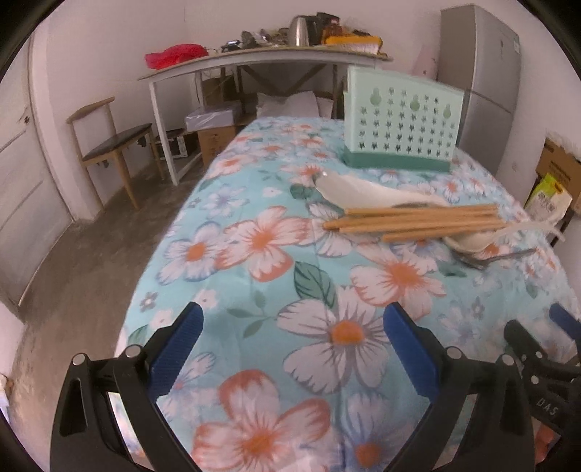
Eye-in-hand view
Work out how far the surface at (x=318, y=293) is from the camera's viewpoint. -> 5.1 in.
Tell me the distance from the camera to the surface at (x=364, y=73). -> 7.9 in.
What distance is the surface at (x=292, y=328) from the camera at? -> 4.5 in.
Of the surface at (x=420, y=301) and the surface at (x=317, y=166), which lies nearer to the camera? -> The surface at (x=420, y=301).
Range to the surface at (x=387, y=353)? -> 4.0 in.
